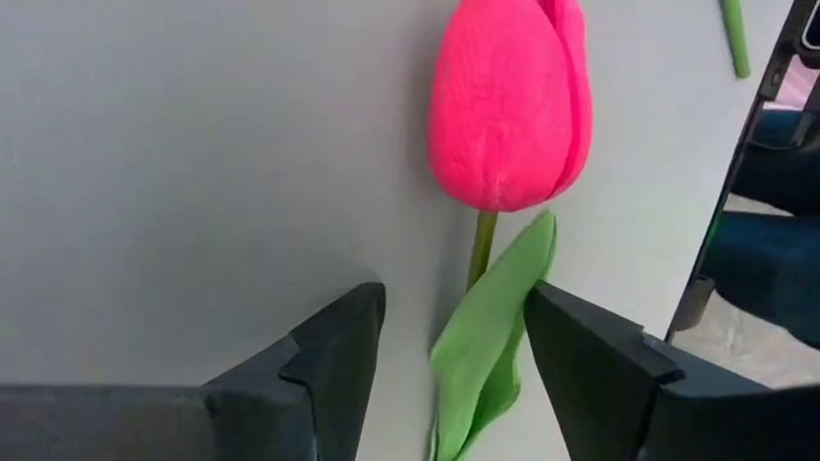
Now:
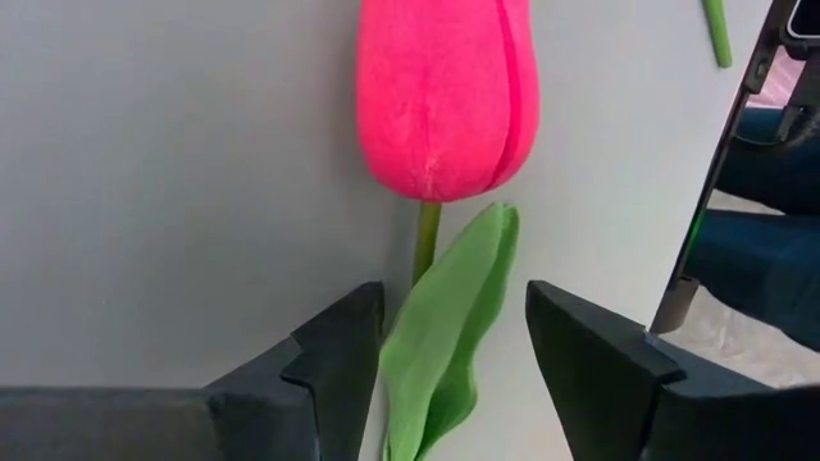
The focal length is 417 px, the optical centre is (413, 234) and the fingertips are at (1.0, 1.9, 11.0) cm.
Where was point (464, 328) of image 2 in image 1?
[513, 328]
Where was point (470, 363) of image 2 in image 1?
[514, 359]
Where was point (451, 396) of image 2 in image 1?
[497, 389]
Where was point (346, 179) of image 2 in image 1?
[413, 192]
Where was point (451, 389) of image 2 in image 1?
[497, 383]
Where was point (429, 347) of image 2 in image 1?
[480, 345]
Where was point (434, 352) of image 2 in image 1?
[485, 349]
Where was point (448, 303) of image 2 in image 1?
[502, 304]
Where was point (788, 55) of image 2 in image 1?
[803, 64]
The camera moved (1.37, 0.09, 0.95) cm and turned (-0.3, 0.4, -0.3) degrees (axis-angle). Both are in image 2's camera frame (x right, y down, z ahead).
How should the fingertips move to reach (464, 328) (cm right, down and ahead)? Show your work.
Same point in image 1: (513, 328)
Lens distortion: small
Without the rotation = (513, 328) rotated by (0.3, -0.4, 0.3) degrees = (509, 326)
Parallax in x = 509 - 464 = 45 px
Pixels from centre = 509 - 413 = 96 px
Depth = (focal length * move right - pixels from centre * move ahead) / parallax = (417 * 1.37 - 96 * 0.95) / 45 = (571.29 - 91.2) / 45 = 480.09 / 45 = 10.7 cm
Right of the camera = (x - centre x) * depth / focal length = (464 - 413) * 10.7 / 417 = 1.3 cm
Down from the camera = (y - centre y) * depth / focal length = (328 - 234) * 10.7 / 417 = 2.4 cm
Offset = (right, down, depth) - fingertips = (1.3, 2.4, 10.7) - (1.0, 1.9, 11.0) = (0.3, 0.5, -0.3) cm
Is that point where the fingertips would close? yes
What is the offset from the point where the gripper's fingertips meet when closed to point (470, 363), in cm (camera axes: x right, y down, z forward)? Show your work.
Same point in image 1: (514, 359)
Lens distortion: small
Without the rotation = (514, 359) rotated by (0.3, -0.4, 0.3) degrees = (510, 357)
Parallax in x = 510 - 470 = 40 px
Pixels from centre = 510 - 413 = 97 px
Depth = (focal length * move right - pixels from centre * move ahead) / parallax = (417 * 1.37 - 97 * 0.95) / 40 = (571.29 - 92.15) / 40 = 479.14 / 40 = 12.0 cm
Right of the camera = (x - centre x) * depth / focal length = (470 - 413) * 12.0 / 417 = 1.6 cm
Down from the camera = (y - centre y) * depth / focal length = (363 - 234) * 12.0 / 417 = 3.7 cm
Offset = (right, down, depth) - fingertips = (1.6, 3.7, 12.0) - (1.0, 1.9, 11.0) = (0.6, 1.8, 1.0) cm
Is that point where the fingertips would close? no
